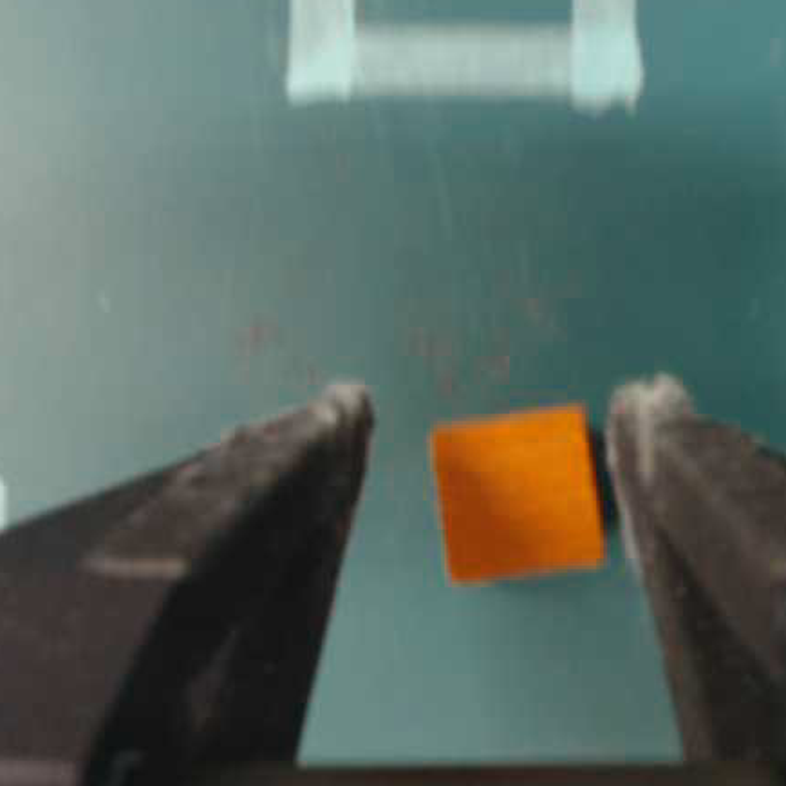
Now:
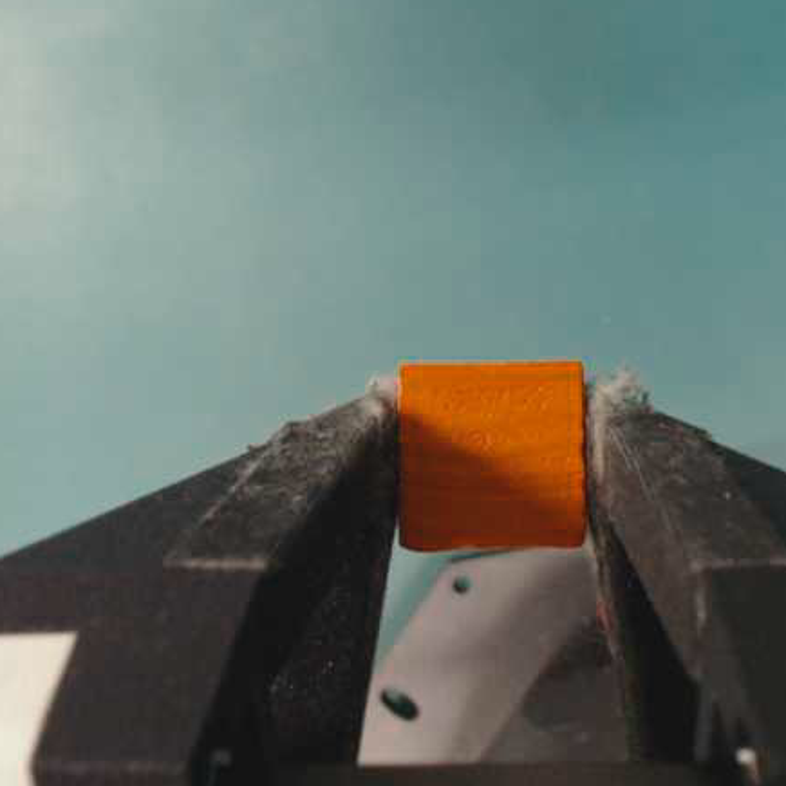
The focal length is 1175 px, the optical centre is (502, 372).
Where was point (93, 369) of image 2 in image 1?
out of view
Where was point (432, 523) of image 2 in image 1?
moved
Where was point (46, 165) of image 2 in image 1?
out of view
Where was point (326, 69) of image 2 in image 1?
out of view
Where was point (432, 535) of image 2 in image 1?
moved
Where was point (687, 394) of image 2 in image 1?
out of view
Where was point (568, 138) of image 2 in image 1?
out of view
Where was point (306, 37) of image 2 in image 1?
out of view
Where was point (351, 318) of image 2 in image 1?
out of view
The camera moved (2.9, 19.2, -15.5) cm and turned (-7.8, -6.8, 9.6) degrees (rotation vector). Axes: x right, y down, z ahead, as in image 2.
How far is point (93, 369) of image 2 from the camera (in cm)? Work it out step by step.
Same point in image 1: out of view, so can't triangulate
Estimated depth ≈ 36.1 cm
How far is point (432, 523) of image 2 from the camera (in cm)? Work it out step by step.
Same point in image 1: it moved, so can't triangulate
Estimated depth ≈ 15.5 cm
